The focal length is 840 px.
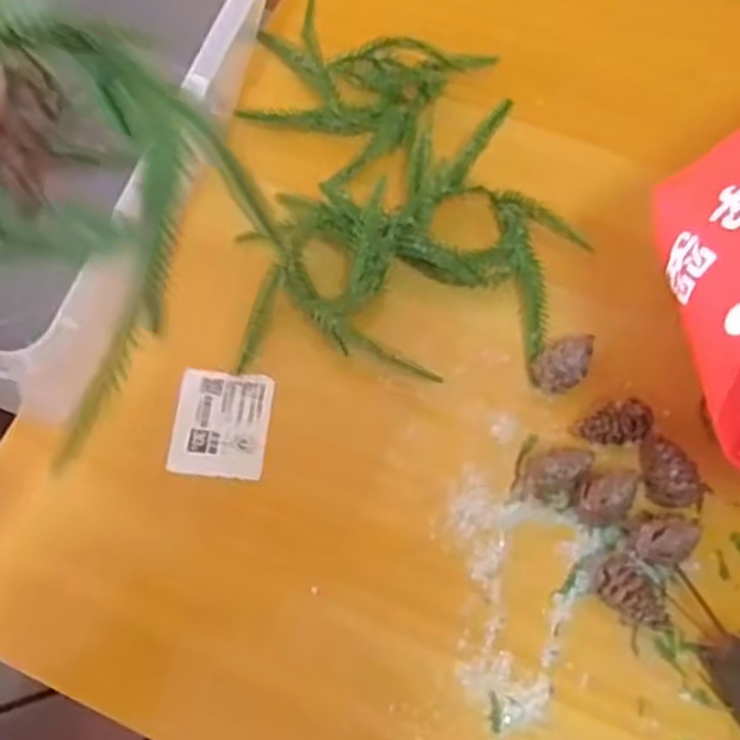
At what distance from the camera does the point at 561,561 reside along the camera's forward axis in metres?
0.398

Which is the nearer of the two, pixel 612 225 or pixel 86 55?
pixel 86 55

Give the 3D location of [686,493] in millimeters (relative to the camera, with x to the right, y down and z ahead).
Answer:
(144, 58, 397)

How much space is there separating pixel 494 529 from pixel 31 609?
0.224 meters

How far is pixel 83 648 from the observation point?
14.52 inches

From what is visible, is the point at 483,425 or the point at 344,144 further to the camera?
the point at 344,144

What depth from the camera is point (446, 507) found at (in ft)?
1.341

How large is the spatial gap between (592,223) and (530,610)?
225 mm

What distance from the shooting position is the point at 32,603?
372 mm

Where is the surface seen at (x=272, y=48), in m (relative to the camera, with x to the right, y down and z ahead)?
(-0.064, -0.198, 0.550)

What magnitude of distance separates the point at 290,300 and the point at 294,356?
0.104ft

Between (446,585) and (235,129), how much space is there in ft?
0.974

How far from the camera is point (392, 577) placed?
393 mm

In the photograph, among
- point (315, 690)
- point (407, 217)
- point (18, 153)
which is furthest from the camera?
point (407, 217)

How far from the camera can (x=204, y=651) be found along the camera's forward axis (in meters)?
0.376

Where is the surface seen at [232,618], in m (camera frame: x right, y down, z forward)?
(-0.066, 0.119, 0.384)

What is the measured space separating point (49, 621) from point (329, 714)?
0.138m

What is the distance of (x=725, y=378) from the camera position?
1.004ft

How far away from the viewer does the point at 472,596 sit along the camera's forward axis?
389mm

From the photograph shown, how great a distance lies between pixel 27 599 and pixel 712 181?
1.130 ft

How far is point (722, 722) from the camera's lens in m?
0.366

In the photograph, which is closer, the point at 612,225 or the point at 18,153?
the point at 18,153

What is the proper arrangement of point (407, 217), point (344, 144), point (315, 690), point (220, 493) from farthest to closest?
point (344, 144), point (407, 217), point (220, 493), point (315, 690)
